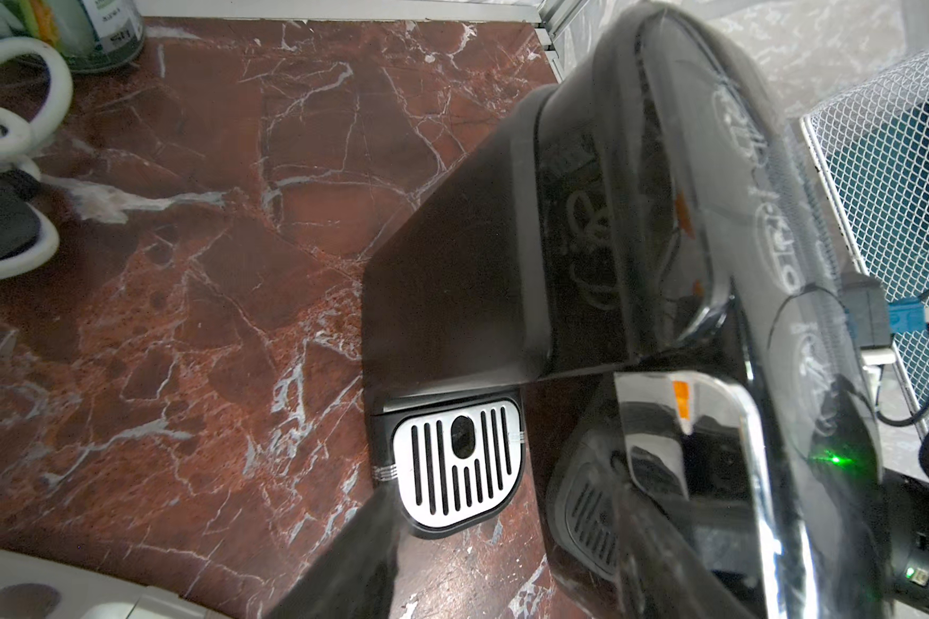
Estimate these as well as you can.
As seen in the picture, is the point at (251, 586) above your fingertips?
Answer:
no
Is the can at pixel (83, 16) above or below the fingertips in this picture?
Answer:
above
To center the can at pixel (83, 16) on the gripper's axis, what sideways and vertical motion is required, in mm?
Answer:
left by 212 mm; up by 126 mm
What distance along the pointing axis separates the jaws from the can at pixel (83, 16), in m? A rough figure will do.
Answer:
0.16 m
